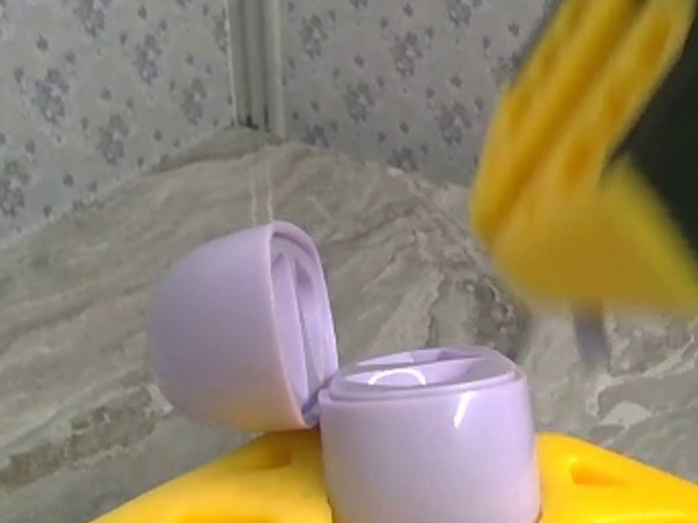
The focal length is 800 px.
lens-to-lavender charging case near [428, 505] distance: 6.8 cm.
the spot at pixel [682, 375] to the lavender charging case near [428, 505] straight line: 52.8 cm.
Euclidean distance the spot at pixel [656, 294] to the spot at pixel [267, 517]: 9.1 cm.
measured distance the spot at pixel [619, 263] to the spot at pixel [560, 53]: 5.0 cm.
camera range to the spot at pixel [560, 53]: 15.9 cm.
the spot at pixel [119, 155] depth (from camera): 80.3 cm.
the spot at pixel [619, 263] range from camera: 13.5 cm.
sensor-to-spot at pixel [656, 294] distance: 13.7 cm.
